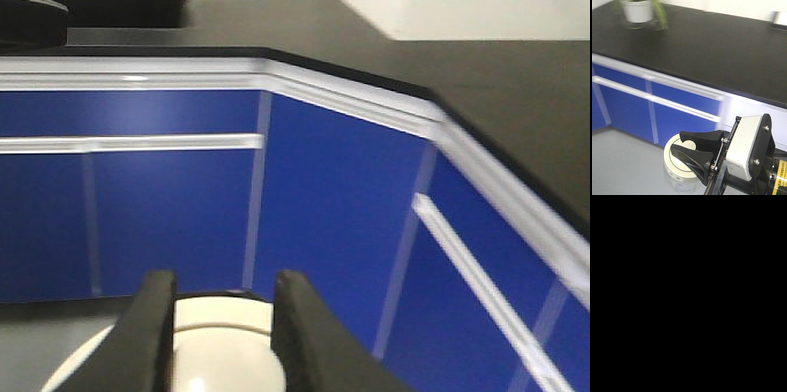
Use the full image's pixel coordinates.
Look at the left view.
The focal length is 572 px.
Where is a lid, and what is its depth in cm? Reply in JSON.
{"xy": [222, 383], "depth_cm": 9.1}
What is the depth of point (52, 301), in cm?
170.0
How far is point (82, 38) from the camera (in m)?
1.186
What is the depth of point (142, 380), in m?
0.079
